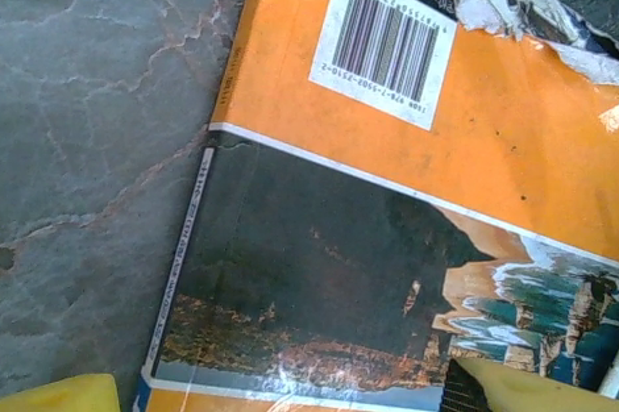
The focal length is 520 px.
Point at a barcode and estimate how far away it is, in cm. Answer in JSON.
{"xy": [387, 48], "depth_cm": 12.0}
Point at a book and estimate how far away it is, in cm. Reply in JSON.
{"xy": [443, 177], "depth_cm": 12.8}
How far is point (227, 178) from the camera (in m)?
0.107
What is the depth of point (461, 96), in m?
0.129
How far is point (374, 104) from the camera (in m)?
0.119
